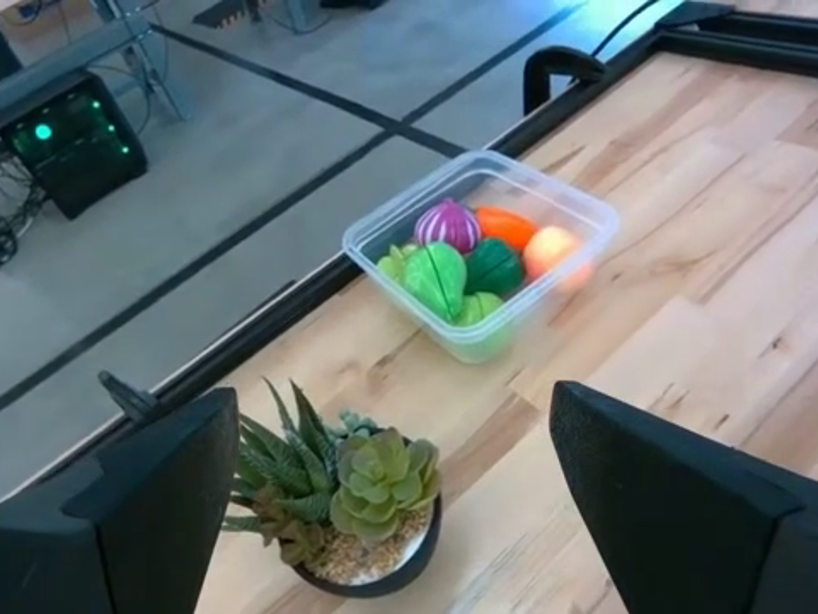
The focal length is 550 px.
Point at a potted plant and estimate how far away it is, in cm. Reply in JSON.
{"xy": [333, 485], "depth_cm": 32.1}
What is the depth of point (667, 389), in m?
0.384
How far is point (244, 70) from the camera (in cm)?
323.7
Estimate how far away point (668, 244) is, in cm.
46.5
